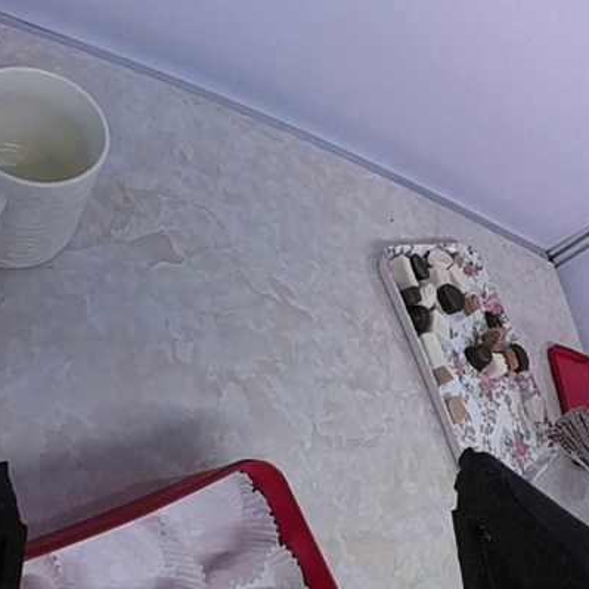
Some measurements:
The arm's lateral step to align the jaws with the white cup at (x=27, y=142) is 13.3 cm left.
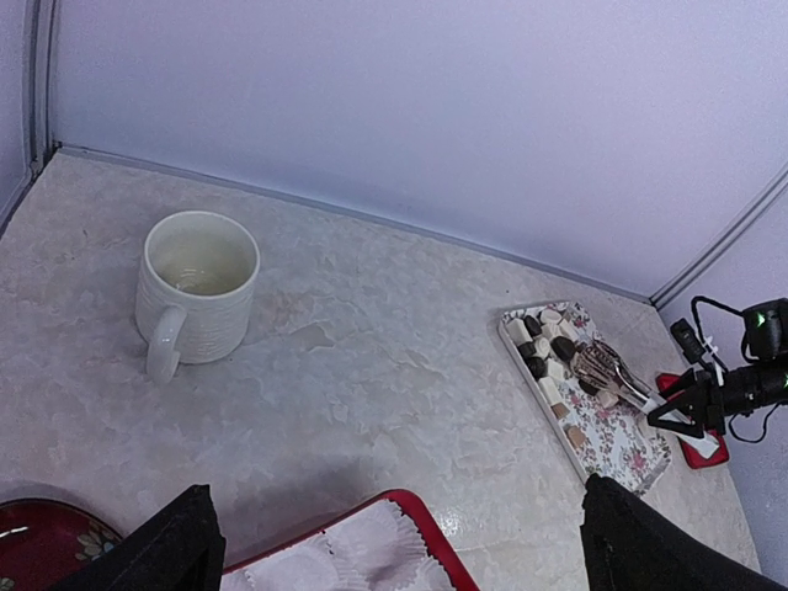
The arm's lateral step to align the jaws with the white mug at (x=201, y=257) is 16.6 cm left.
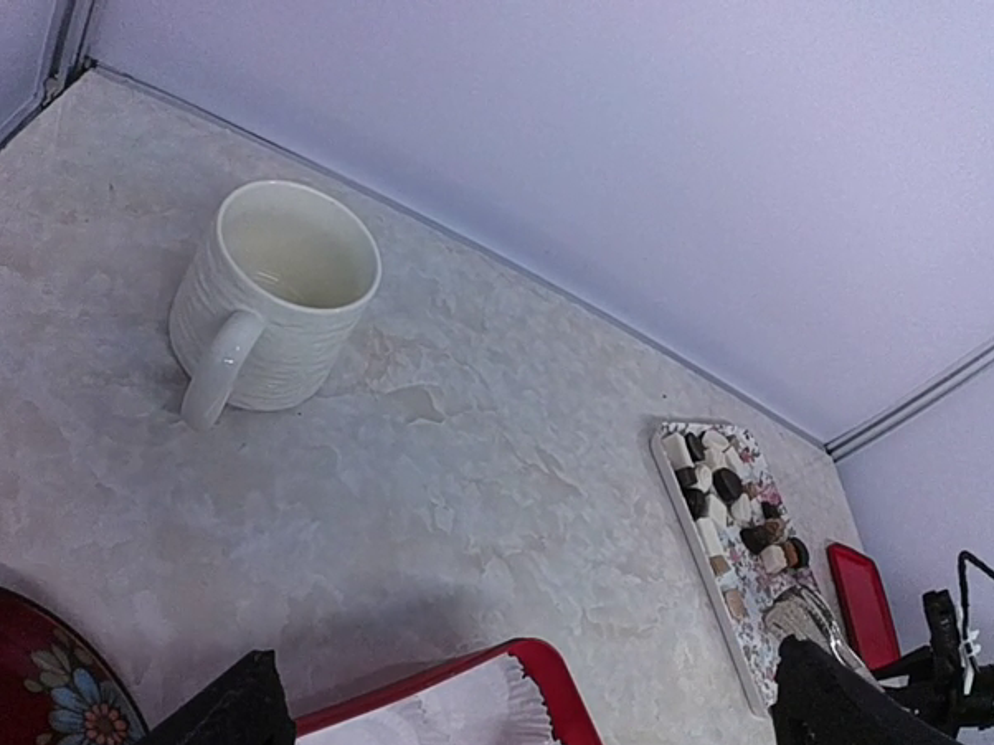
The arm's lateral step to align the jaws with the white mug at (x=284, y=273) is 13.8 cm left.
